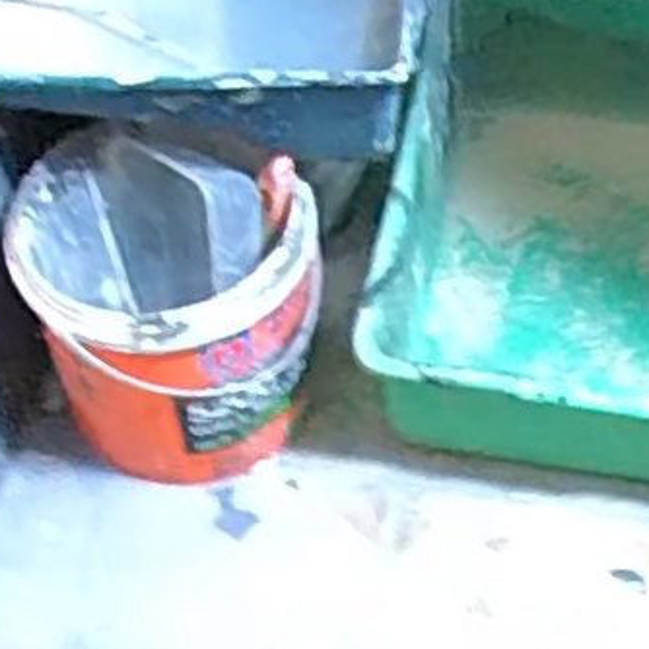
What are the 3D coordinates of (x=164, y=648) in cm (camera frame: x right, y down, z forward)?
(-10.3, 20.7, 79.9)

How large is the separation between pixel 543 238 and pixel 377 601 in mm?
329

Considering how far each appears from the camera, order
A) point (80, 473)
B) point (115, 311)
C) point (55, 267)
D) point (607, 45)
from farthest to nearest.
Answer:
point (607, 45)
point (80, 473)
point (55, 267)
point (115, 311)

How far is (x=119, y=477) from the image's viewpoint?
87.8 cm

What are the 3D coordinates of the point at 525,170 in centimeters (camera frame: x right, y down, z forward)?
(16.1, -12.3, 102.7)

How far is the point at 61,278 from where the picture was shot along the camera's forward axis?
2.633 ft

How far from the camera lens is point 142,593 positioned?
820mm

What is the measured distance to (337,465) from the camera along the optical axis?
87.2 centimetres

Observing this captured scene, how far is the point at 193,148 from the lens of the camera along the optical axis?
0.79 metres

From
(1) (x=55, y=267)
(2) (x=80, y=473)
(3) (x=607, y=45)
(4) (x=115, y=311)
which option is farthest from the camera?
(3) (x=607, y=45)

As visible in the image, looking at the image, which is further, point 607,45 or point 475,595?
point 607,45

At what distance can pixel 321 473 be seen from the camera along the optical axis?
871mm

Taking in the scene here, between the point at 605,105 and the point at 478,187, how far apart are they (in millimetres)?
136

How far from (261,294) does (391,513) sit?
20.1 centimetres

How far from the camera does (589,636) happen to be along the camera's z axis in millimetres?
796

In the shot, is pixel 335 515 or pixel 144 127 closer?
pixel 144 127

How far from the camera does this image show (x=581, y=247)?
3.229ft

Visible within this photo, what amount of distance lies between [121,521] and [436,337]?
258 millimetres

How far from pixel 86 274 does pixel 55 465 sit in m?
0.17

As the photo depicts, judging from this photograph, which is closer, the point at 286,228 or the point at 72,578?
the point at 286,228

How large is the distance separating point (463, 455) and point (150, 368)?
23.7cm

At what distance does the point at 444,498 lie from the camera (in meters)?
0.85

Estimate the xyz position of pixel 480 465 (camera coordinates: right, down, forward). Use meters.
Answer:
(0.107, 0.097, 0.867)
